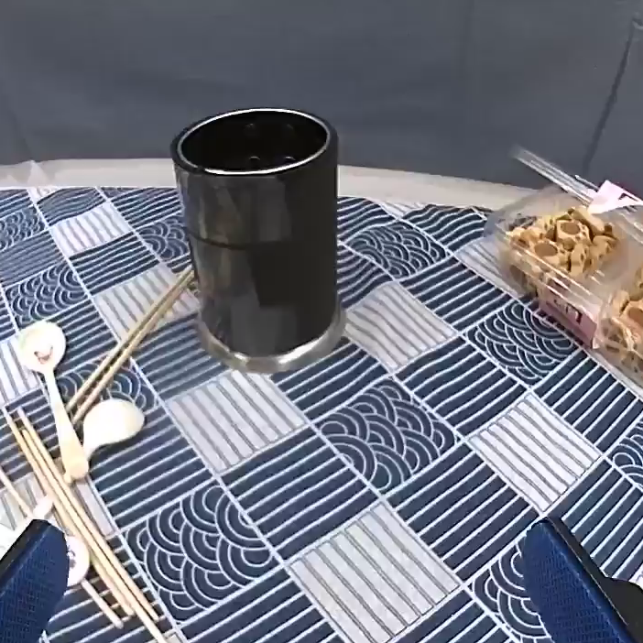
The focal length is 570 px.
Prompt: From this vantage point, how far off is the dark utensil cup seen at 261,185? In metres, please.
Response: Approximately 0.310 metres.

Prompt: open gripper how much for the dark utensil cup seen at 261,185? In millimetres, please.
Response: Around 96 millimetres across.

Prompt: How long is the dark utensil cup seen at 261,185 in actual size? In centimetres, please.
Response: It comes to about 19.0 centimetres.

